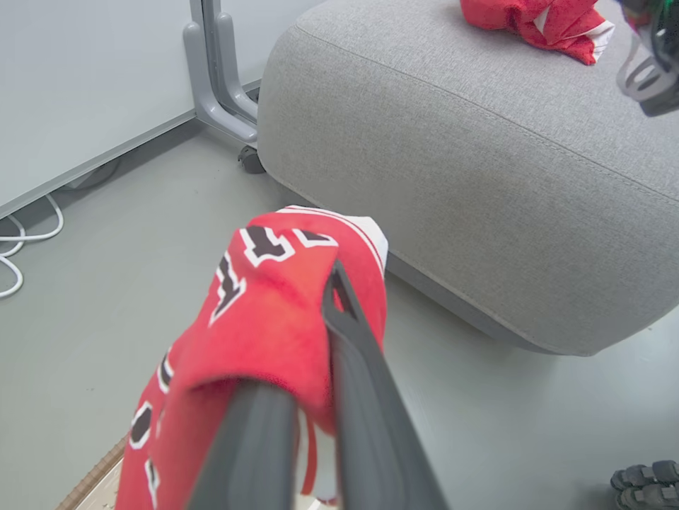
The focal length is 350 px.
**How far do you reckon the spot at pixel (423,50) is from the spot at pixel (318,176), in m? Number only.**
0.201

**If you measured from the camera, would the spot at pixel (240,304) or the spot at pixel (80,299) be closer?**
spot at pixel (240,304)

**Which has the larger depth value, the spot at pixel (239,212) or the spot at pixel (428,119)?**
spot at pixel (239,212)

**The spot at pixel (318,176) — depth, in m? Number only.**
0.487

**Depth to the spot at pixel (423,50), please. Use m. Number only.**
0.371

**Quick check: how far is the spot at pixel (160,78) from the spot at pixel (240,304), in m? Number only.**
0.688

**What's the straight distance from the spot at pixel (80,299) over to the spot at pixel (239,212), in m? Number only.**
0.294

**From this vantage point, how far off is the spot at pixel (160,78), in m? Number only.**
0.598

